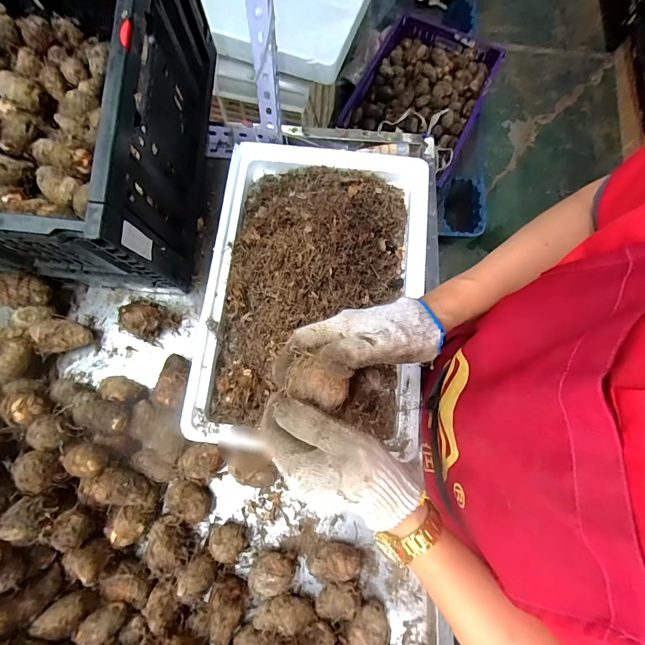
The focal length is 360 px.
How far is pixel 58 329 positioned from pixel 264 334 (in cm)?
27.6

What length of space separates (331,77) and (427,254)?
16.89 inches

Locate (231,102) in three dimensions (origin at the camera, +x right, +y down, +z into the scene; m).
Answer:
(-0.193, -0.462, 0.794)

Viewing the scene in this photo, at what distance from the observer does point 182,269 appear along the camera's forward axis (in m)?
0.504

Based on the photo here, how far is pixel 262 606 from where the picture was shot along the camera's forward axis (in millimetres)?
404

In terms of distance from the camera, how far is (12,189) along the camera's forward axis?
1.578 feet

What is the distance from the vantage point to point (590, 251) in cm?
25.1

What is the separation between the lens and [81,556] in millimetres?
378

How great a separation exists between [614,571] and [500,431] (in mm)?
91

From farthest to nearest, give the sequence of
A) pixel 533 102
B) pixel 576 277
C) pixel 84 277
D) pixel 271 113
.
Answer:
pixel 533 102, pixel 271 113, pixel 84 277, pixel 576 277

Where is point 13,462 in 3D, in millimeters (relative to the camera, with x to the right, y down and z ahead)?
(-341, 156, 393)

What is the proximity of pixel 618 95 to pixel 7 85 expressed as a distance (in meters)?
2.017

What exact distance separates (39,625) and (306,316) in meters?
0.431

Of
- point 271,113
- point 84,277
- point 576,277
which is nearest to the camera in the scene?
point 576,277

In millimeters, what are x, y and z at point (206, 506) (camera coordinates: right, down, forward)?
(-143, 228, 433)

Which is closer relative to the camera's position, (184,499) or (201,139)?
(184,499)

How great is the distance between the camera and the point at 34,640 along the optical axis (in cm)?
35.2

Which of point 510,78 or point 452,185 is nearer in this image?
point 452,185

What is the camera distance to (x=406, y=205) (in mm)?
564

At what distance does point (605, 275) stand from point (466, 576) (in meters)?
0.235

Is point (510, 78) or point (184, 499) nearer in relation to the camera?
point (184, 499)

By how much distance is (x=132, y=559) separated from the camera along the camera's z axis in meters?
0.418

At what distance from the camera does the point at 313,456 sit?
0.267 meters
